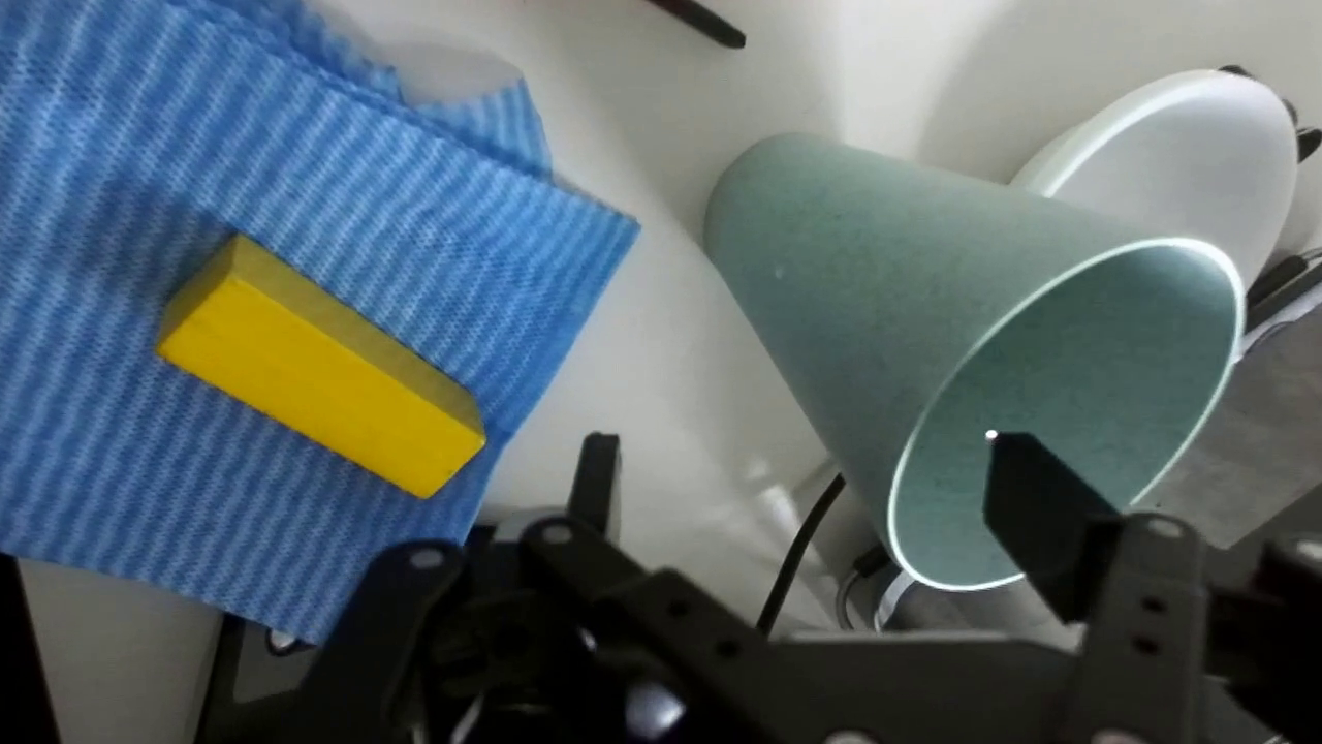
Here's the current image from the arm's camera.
the yellow cube camera depth: 8 inches
approx. length of the yellow cube: 3 inches
depth to the blue cloth: 8 inches
